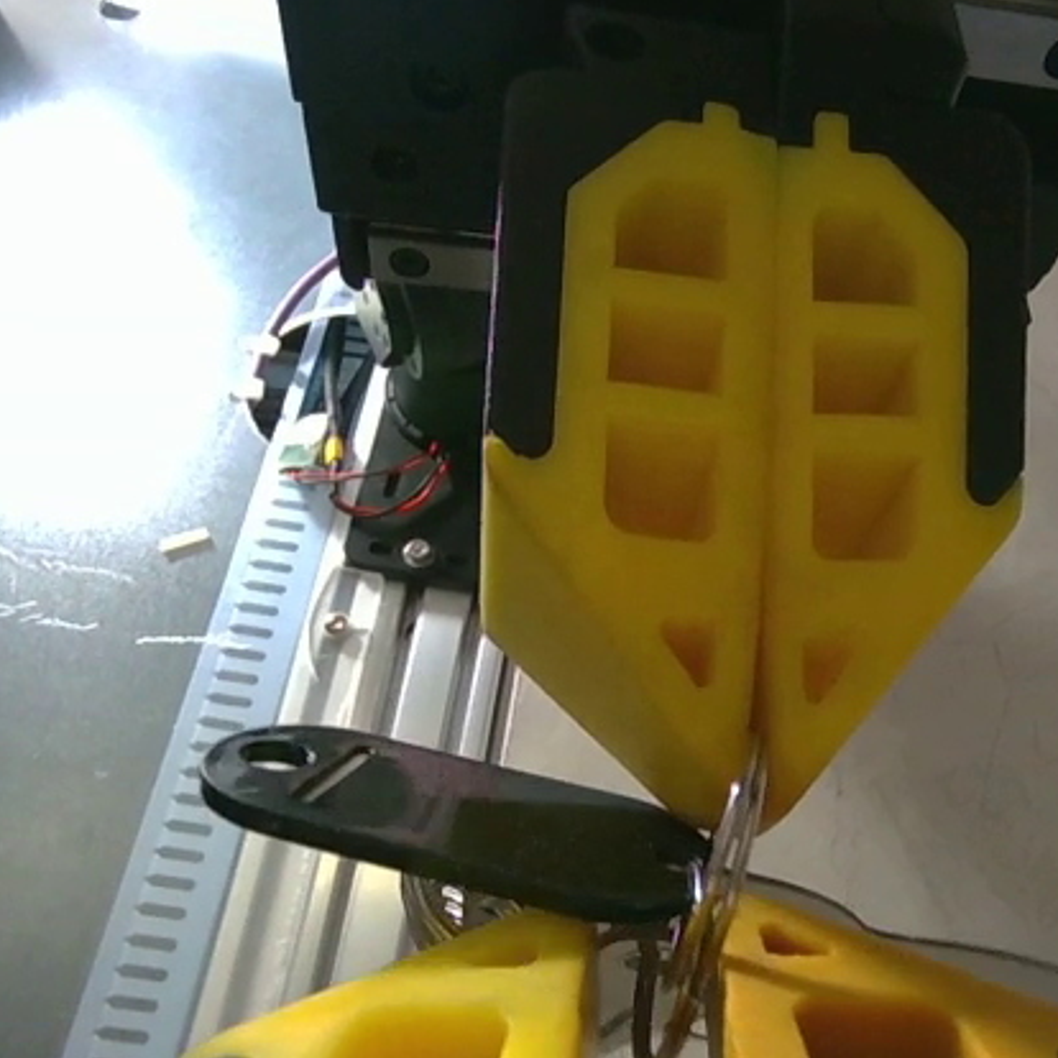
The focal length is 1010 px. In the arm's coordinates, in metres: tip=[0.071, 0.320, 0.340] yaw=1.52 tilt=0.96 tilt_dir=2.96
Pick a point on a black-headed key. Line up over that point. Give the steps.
Black-headed key: pixel (443, 816)
Going straight down, the gripper lands at: (650, 954)
Gap right in the picture ≈ -0.020 m
Gap up in the picture ≈ 0.011 m
Picture right, in the arm's axes = (cos(yaw), sin(yaw)) = (cos(1.52), sin(1.52)) = (0.051, 0.999)
Picture up, in the arm's axes = (-sin(yaw), cos(yaw)) = (-0.999, 0.051)
Move = gap right × picture right + gap up × picture up = -0.020 × (0.051, 0.999) + 0.011 × (-0.999, 0.051) = (-0.012, -0.019) m
New position = tip + move = (0.071, 0.320) + (-0.012, -0.019) = (0.059, 0.301) m
Distance to move = √((-0.012)² + (-0.019)²) = 0.022 m
Lined up before moving (within 0.02 m)? 0.022 ≥ 0.02, so no
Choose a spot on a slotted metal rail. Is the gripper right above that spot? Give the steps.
Slotted metal rail: pixel (341, 704)
Going straight down, the gripper lands at: (650, 954)
Gap right in the picture ≈ -0.071 m
Gap up in the picture ≈ 0.143 m
Picture right, in the arm's axes = (cos(yaw), sin(yaw)) = (cos(1.52), sin(1.52)) = (0.051, 0.999)
Picture up, in the arm's axes = (-sin(yaw), cos(yaw)) = (-0.999, 0.051)
Move = gap right × picture right + gap up × picture up = -0.071 × (0.051, 0.999) + 0.143 × (-0.999, 0.051) = (-0.146, -0.064) m
New position = tip + move = (0.071, 0.320) + (-0.146, -0.064) = (-0.075, 0.256) m
Distance to move = √((-0.146)² + (-0.064)²) = 0.159 m
Lined up (within 0.02 m)? 0.159 ≥ 0.02, so no
